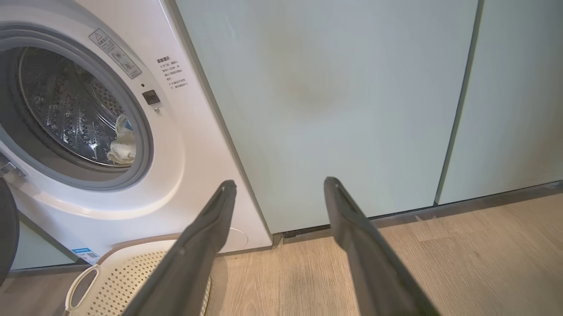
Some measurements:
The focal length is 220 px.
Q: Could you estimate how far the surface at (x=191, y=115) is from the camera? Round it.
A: approximately 37 cm
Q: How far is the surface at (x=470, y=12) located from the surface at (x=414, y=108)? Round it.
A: approximately 15 cm
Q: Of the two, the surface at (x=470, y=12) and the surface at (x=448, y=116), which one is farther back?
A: the surface at (x=448, y=116)
